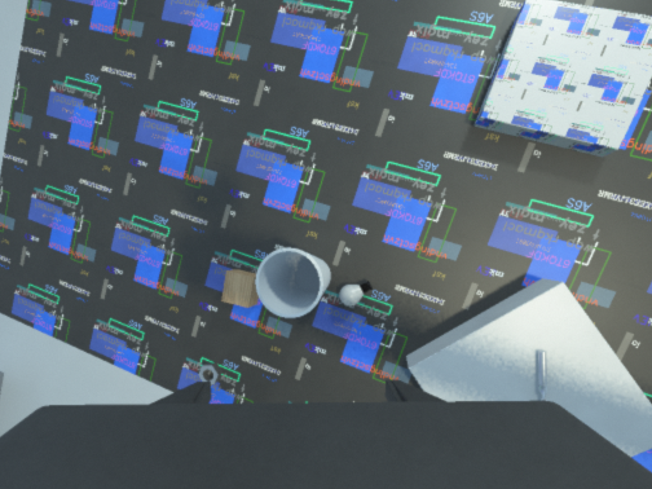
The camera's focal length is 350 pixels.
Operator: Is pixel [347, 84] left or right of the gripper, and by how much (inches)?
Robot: right: 2.3 inches
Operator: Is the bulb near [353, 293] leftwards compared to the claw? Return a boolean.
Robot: false
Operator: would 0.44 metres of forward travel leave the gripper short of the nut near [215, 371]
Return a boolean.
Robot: false
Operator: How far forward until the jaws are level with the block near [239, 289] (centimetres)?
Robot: approximately 29.6 centimetres
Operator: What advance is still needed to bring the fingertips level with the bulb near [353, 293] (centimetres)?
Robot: approximately 26.9 centimetres
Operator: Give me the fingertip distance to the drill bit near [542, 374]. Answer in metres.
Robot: approximately 0.312 metres
